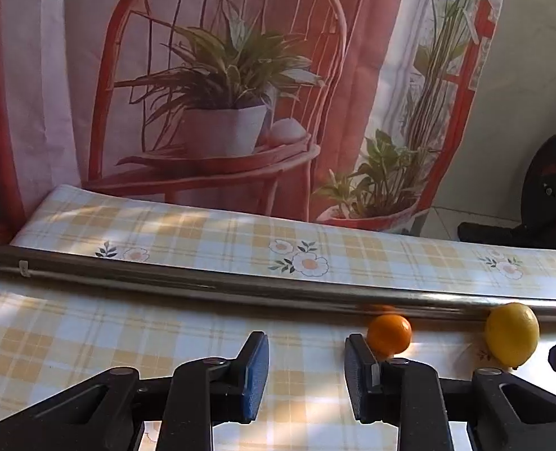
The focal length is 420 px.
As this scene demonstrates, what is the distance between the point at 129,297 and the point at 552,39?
1557 mm

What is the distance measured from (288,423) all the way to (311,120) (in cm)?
55.8

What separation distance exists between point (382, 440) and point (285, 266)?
0.206m

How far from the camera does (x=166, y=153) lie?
0.602m

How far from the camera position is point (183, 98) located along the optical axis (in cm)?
56.4

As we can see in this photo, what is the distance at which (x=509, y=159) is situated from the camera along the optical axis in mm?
1413

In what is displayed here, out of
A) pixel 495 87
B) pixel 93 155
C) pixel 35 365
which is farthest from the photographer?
pixel 495 87

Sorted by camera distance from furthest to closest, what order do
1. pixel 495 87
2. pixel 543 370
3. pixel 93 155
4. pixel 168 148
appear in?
pixel 495 87, pixel 168 148, pixel 93 155, pixel 543 370

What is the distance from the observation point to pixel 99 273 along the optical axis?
35.3 centimetres

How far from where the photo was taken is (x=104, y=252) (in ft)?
1.331

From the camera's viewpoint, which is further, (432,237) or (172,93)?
(432,237)

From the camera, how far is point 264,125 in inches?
26.24

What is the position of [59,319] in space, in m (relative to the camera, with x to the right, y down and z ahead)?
(-0.190, 0.078, 0.324)

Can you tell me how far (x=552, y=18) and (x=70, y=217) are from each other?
156.3 cm

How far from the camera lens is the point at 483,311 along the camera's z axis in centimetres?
37.9

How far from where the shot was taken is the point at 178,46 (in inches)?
20.19

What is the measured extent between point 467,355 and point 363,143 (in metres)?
0.573

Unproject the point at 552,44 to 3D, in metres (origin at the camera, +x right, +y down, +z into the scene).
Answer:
(0.974, -0.672, 1.178)

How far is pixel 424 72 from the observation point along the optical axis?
2.685 ft

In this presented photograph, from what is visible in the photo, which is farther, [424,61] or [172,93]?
[424,61]

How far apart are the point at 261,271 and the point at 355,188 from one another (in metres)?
0.545

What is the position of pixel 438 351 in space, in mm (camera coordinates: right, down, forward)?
(148, 116, 358)

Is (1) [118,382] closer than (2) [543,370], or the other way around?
(1) [118,382]
